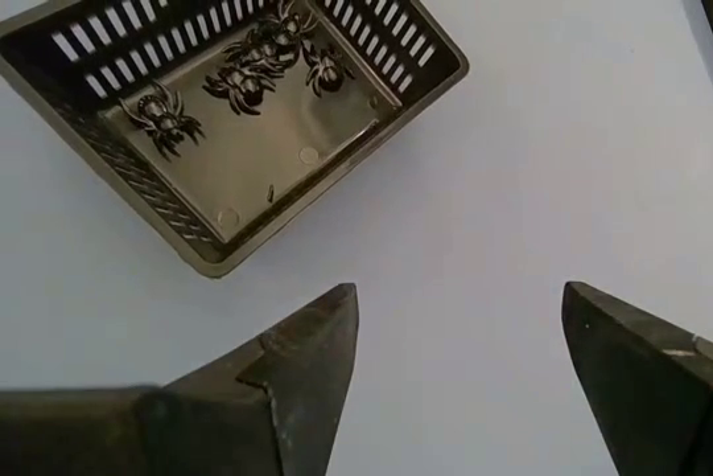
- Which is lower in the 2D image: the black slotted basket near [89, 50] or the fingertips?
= the fingertips
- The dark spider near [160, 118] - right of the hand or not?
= no
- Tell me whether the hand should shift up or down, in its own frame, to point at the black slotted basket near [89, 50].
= up
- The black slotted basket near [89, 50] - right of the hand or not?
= no
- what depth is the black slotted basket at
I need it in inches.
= 6.8
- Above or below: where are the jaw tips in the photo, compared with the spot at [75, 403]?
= above
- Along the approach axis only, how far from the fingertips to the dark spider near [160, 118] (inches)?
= 4.6
